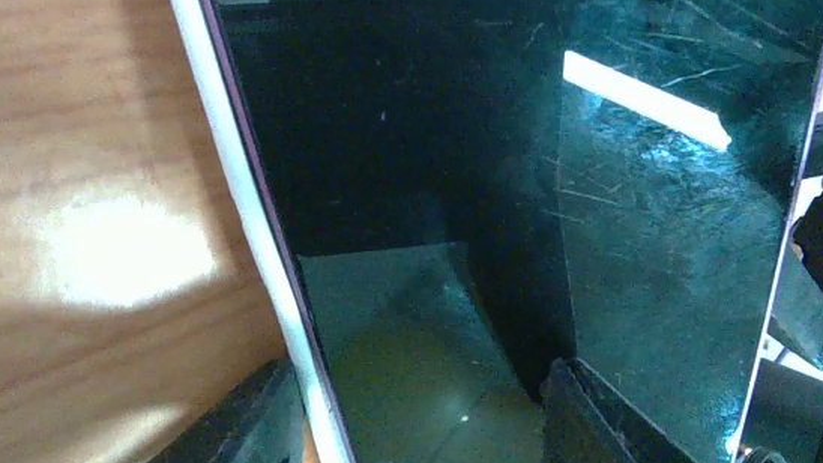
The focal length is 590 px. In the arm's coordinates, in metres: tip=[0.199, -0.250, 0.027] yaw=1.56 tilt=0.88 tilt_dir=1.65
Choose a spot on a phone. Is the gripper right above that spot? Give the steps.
Phone: at (508, 57)
Spot straight below the gripper: (420, 393)
Error right in the image: about 0.008 m
Error up in the image: about 0.054 m
Image right, in the arm's axes = (cos(yaw), sin(yaw)) = (cos(1.56), sin(1.56)) = (0.011, 1.000)
Image up, in the arm's axes = (-sin(yaw), cos(yaw)) = (-1.000, 0.011)
Move = error right * image right + error up * image up = 0.008 * (0.011, 1.000) + 0.054 * (-1.000, 0.011) = (-0.054, 0.009) m
New position = tip + move = (0.199, -0.250) + (-0.054, 0.009) = (0.145, -0.241) m
Distance to move = sqrt((-0.054)^2 + 0.009^2) = 0.055 m
Lined up (within 0.02 m)? 0.055 >= 0.02, so no
